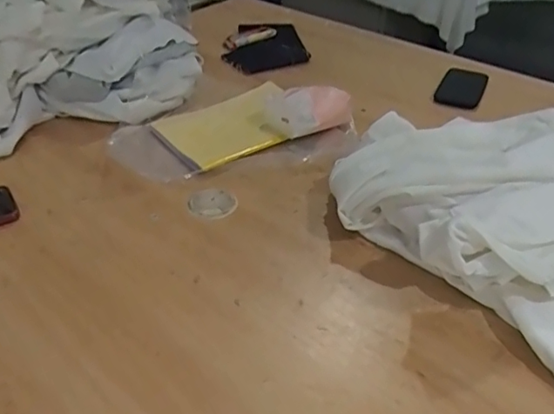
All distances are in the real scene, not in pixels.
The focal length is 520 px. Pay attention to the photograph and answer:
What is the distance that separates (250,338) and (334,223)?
200mm

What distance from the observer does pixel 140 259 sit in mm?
599

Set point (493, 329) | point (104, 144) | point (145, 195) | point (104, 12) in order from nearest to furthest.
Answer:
point (493, 329), point (145, 195), point (104, 144), point (104, 12)

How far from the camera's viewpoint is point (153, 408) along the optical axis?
1.505 feet

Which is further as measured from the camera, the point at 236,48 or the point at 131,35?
the point at 236,48

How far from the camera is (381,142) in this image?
0.66m

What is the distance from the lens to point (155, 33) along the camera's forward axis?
3.108 feet

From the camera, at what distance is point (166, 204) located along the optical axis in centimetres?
67.3

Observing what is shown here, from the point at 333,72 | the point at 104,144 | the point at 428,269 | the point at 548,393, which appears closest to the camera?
the point at 548,393

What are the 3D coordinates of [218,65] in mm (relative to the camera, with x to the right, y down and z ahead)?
(-111, -266, 975)

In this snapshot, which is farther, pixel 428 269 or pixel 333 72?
pixel 333 72

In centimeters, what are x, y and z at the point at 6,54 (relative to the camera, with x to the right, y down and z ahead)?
(-40.1, -22.6, 76.8)

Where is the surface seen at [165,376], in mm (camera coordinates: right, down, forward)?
(-104, 158, 483)

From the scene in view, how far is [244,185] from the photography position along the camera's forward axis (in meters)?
0.72

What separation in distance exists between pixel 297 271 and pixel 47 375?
275 millimetres

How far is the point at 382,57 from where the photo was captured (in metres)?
1.03

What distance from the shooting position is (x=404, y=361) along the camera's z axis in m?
0.50

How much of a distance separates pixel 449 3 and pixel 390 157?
1240 millimetres

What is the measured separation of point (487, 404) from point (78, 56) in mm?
769

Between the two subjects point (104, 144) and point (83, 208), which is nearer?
point (83, 208)

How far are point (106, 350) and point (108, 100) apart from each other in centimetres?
46.4

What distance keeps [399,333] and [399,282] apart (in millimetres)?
72

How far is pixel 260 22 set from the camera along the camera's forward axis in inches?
45.04
